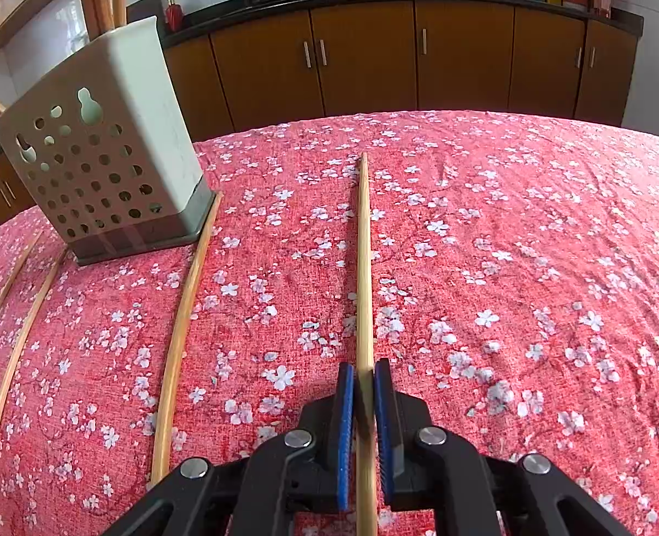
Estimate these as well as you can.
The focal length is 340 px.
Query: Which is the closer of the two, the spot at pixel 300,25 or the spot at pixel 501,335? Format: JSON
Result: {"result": "spot at pixel 501,335"}
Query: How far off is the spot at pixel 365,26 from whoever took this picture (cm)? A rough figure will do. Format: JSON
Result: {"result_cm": 101}
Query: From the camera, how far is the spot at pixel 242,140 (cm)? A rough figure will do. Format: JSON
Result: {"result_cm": 31}
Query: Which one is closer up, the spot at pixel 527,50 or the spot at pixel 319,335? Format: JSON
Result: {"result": "spot at pixel 319,335"}
